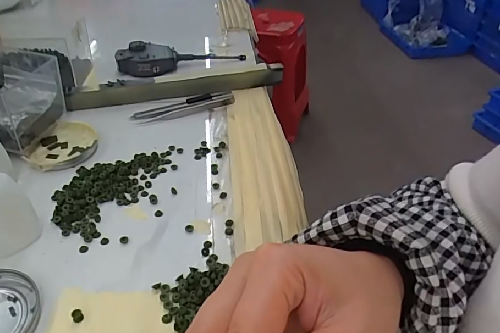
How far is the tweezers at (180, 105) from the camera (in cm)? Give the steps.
Edge pixels: (129, 118), (232, 93)
True size parallel to the image plane: about 13.0 cm
Size in pixels = sqrt((232 - 129)^2 + (118 - 93)^2) = 106 px
Focal length: about 400 px
Depth = focal length * true size / size in pixels = 400 * 13.0 / 106 = 49.1 cm
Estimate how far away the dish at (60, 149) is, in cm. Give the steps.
Edge pixels: (33, 168), (89, 125)
True size parallel to the image plane: about 7.8 cm
Size in pixels = sqrt((89 - 33)^2 + (168 - 125)^2) = 71 px
Depth = focal length * true size / size in pixels = 400 * 7.8 / 71 = 43.9 cm
